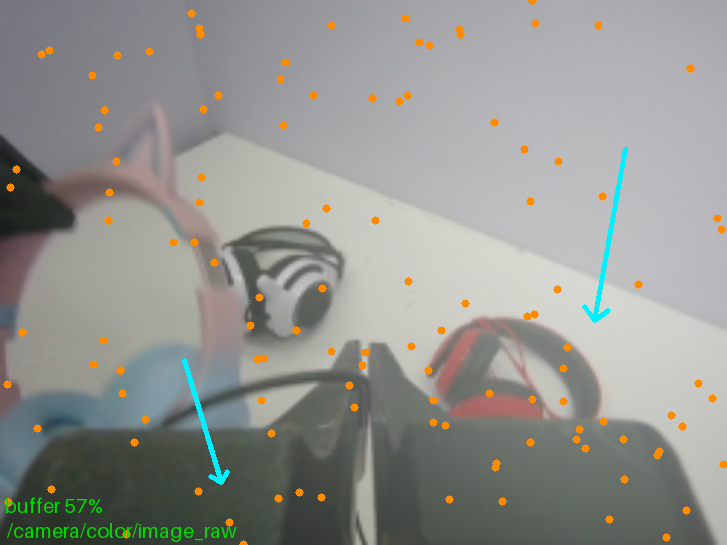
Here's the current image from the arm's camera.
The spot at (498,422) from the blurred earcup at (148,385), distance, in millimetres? 220
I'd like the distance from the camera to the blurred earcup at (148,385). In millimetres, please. 216
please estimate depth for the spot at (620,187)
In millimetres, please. 568
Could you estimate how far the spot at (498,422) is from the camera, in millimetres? 34
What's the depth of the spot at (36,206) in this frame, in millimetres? 251
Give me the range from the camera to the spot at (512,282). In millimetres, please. 640
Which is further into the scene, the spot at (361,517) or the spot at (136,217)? spot at (136,217)
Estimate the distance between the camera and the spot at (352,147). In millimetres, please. 774
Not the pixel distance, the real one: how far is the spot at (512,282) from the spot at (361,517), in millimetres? 583
